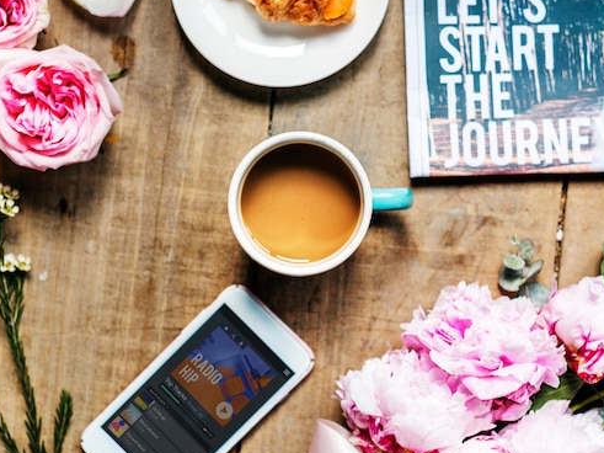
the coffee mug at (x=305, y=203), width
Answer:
about 3.7 in
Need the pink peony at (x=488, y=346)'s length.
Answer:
about 3.7 in
